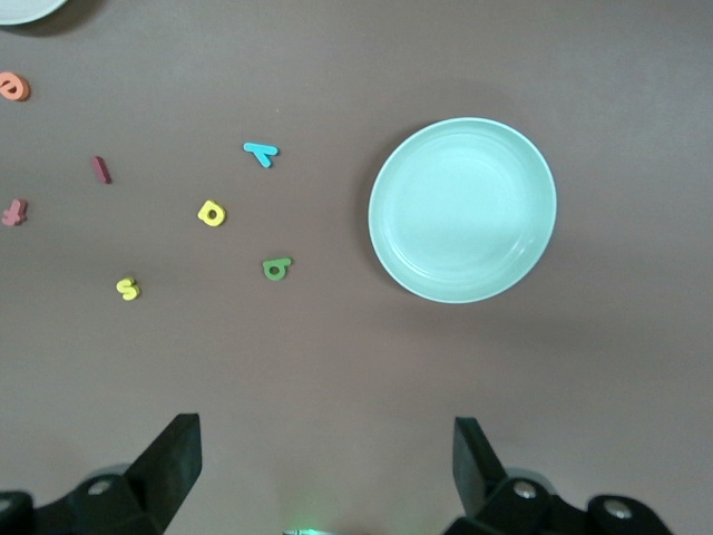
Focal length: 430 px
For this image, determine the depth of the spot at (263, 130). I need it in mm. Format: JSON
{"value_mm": 453}
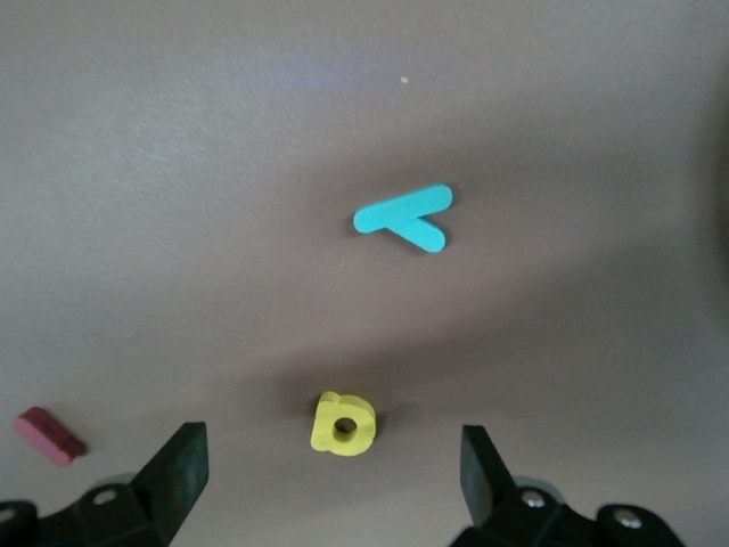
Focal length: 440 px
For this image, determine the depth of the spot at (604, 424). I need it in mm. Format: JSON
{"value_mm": 181}
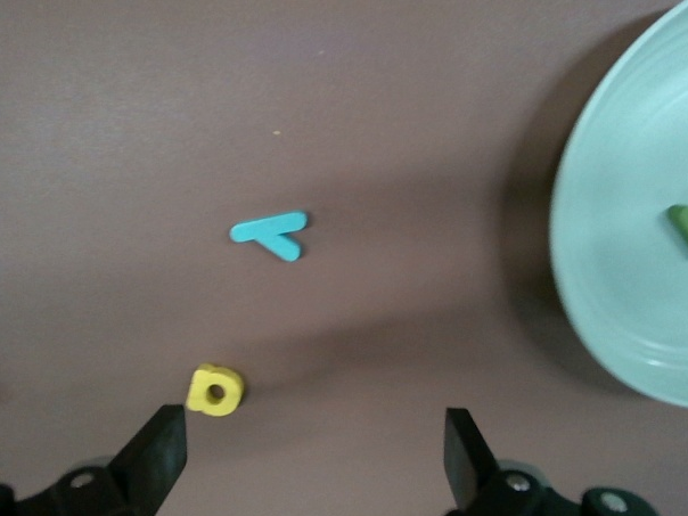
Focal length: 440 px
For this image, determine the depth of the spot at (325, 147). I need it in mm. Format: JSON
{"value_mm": 204}
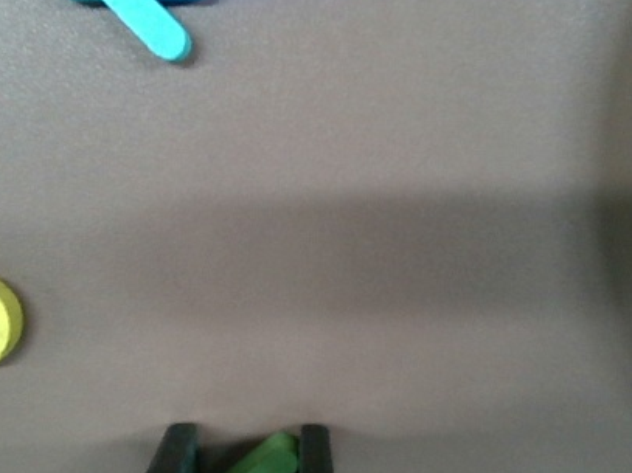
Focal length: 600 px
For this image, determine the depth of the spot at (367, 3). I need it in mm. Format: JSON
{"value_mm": 139}
